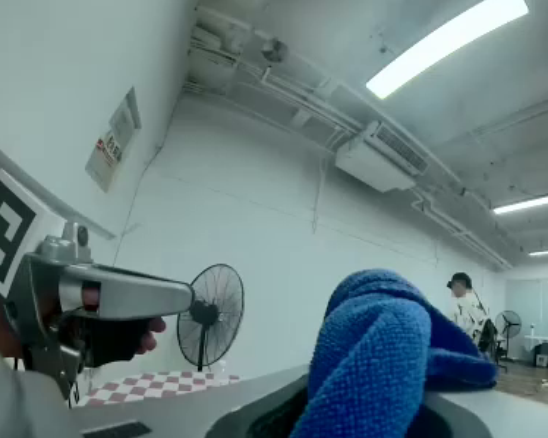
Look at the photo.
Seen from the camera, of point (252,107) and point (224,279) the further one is point (252,107).
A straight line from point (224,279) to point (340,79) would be 1.86 m long.
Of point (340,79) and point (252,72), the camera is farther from point (252,72).
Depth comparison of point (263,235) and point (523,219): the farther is point (523,219).
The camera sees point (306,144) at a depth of 2.69 m.
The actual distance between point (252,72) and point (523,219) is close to 6.08 m.
